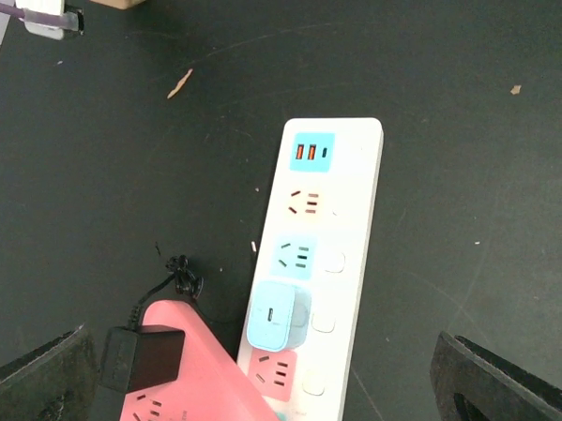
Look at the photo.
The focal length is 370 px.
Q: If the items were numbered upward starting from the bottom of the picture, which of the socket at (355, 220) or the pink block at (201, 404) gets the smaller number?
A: the pink block
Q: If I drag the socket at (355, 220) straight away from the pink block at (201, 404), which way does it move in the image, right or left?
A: right
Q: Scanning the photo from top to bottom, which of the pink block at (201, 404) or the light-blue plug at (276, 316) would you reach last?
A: the pink block
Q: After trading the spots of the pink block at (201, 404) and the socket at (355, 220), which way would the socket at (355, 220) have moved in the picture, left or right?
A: left
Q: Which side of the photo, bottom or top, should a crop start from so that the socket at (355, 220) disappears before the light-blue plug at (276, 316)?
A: top
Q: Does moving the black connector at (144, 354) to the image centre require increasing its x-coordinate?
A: yes
